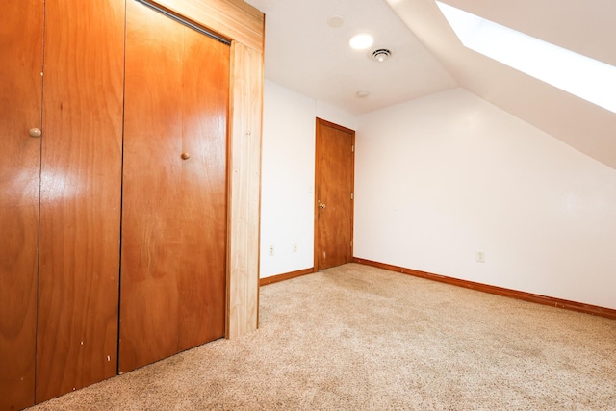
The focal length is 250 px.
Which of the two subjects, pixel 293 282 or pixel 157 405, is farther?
pixel 293 282

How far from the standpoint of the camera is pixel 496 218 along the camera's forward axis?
8.68 feet

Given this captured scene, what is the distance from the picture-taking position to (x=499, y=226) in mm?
2629

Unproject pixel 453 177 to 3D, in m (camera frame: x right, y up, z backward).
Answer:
(1.75, 0.33, -2.95)

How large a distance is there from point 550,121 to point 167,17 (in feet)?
9.80

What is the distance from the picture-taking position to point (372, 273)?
3303mm

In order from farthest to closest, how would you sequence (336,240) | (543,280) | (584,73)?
1. (336,240)
2. (543,280)
3. (584,73)

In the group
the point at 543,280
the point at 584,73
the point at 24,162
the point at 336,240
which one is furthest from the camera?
the point at 336,240

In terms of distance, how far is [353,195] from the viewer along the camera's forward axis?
12.9 feet

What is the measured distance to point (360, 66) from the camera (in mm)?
2518

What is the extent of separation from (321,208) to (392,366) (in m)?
2.29

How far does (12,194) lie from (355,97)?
10.7ft

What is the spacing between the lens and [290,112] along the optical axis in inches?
122

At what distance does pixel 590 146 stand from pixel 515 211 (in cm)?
77

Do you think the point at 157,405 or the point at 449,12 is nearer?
the point at 157,405

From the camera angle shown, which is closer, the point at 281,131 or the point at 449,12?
the point at 449,12

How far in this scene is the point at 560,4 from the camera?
997mm

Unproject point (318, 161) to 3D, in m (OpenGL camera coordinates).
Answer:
(0.14, 0.62, -3.41)

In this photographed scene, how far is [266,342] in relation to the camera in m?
1.60

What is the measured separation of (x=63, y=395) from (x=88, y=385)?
9 centimetres

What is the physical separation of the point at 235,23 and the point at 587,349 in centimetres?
312

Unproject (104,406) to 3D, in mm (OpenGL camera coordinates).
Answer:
(-887, -877, -1070)

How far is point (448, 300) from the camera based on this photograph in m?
2.40
